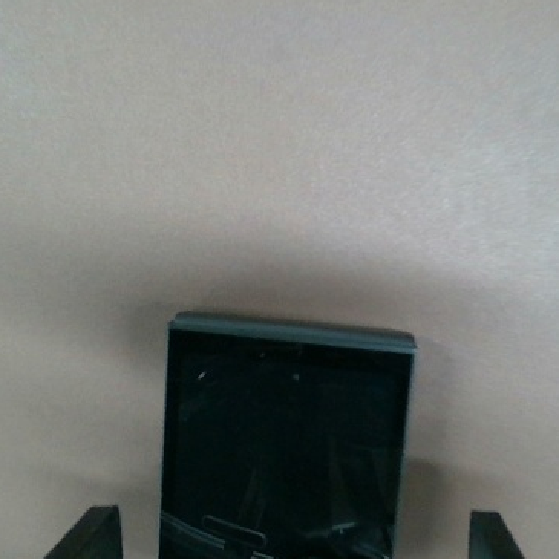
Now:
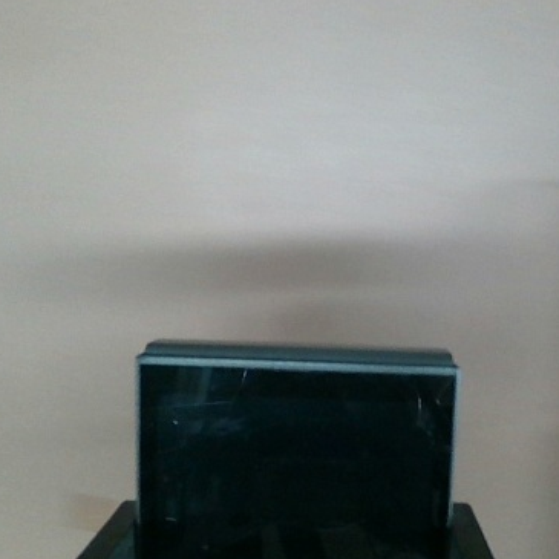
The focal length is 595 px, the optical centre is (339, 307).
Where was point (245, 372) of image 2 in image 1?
moved
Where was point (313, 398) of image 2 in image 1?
moved
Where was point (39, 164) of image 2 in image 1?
out of view
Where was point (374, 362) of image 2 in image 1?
moved
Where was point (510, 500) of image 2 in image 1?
out of view
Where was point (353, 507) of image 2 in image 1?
moved
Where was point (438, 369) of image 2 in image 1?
moved
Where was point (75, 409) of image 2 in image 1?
out of view
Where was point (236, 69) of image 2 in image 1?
out of view
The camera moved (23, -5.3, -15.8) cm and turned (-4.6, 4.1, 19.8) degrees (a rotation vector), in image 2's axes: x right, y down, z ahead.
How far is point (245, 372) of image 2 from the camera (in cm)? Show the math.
Match in image 1: it moved, so can't triangulate
Depth: about 13.5 cm
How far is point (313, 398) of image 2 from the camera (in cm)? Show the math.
Match in image 1: it moved, so can't triangulate
Depth: about 13.5 cm
